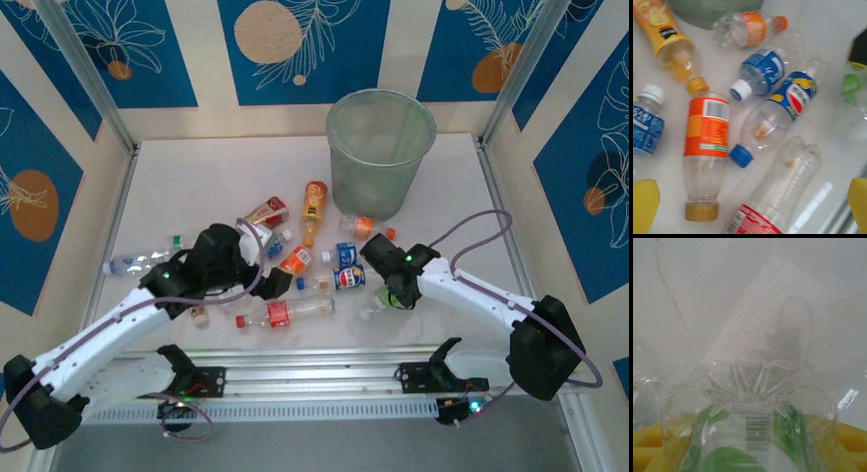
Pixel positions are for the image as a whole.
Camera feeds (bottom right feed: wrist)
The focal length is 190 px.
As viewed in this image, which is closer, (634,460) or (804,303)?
(634,460)

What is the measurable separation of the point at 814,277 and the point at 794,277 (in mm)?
15

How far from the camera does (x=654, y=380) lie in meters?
0.172

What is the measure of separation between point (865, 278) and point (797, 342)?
67mm

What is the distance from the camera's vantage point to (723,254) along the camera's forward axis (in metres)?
0.154

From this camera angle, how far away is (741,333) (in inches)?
6.17

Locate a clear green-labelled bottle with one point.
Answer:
(750, 408)

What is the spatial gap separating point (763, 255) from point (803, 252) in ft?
0.099

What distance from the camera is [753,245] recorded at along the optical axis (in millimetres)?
150

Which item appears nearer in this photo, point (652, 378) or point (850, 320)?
point (850, 320)

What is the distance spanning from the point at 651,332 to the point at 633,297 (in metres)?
0.036

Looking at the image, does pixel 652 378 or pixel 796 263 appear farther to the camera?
pixel 652 378

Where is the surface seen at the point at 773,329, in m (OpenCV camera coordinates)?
(0.018, -0.020, 0.152)

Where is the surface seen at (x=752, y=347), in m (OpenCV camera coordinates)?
(0.002, -0.006, 0.156)

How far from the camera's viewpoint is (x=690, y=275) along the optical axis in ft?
0.525

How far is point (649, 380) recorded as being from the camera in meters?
0.173

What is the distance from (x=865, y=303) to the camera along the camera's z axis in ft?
0.459

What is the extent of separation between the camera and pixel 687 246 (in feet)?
0.521
